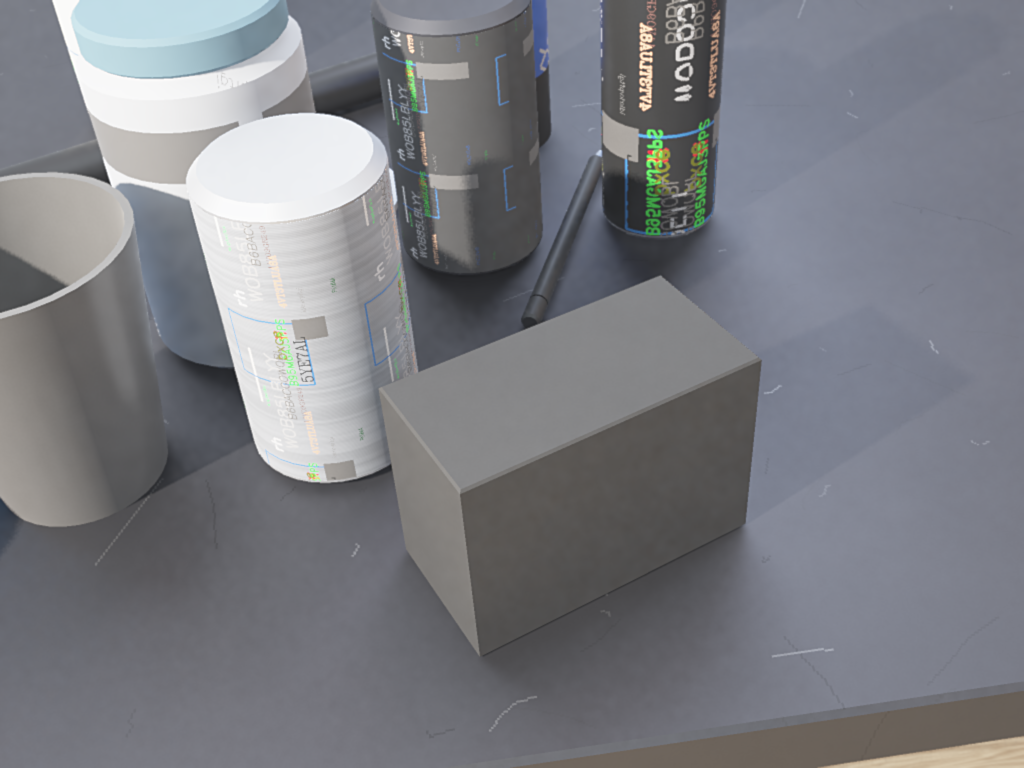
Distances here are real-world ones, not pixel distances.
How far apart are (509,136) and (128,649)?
253 mm

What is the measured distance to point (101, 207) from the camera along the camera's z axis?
1.401 feet

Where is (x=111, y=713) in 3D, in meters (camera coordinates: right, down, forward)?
(-0.126, 0.104, 0.378)

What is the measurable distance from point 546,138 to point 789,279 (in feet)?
0.556

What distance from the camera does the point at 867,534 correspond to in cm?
41.6

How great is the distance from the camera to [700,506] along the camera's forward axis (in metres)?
0.401

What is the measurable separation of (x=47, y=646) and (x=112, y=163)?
17.7 centimetres

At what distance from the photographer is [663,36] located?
49.1 centimetres

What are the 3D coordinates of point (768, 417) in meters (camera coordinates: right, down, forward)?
(0.099, 0.013, 0.464)

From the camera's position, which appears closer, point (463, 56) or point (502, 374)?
point (502, 374)

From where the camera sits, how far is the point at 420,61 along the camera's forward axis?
47.6 cm

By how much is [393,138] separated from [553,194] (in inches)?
4.27

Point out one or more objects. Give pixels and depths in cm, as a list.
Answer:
- can (462, 130): 49.4 cm
- box (572, 457): 35.3 cm

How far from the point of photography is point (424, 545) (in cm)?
39.6

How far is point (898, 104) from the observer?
2.114 ft

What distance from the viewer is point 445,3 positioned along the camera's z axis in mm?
479

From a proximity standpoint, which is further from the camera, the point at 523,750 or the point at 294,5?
the point at 294,5

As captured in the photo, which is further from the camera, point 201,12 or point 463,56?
point 463,56
